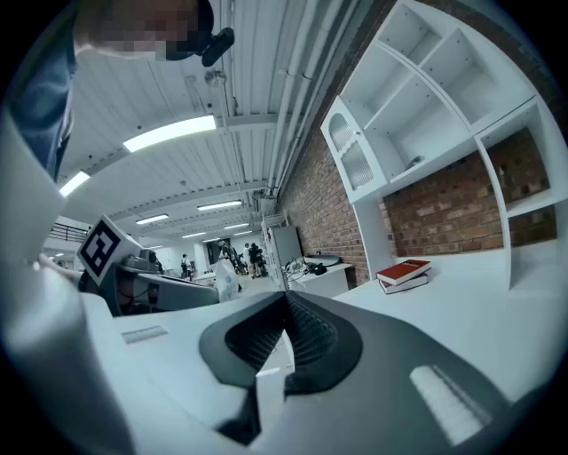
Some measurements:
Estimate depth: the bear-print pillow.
No bear-print pillow in view, so I can't say.

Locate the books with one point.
x=404, y=274

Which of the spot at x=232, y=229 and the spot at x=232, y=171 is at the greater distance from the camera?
It's the spot at x=232, y=229.

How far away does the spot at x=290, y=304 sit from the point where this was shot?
The camera is 0.3 feet from the spot at x=290, y=304.

